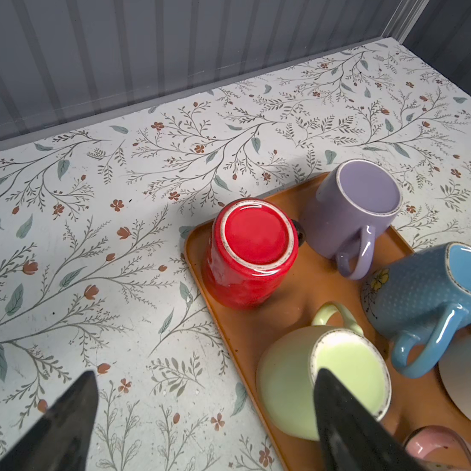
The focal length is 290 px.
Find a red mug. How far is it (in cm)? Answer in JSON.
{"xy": [251, 254], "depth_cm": 25.6}
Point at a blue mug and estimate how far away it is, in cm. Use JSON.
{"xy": [436, 290], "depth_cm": 25.2}
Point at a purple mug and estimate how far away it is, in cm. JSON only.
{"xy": [351, 212], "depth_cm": 29.7}
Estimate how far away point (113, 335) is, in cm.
29.4
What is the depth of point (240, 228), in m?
0.269
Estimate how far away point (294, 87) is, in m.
0.529
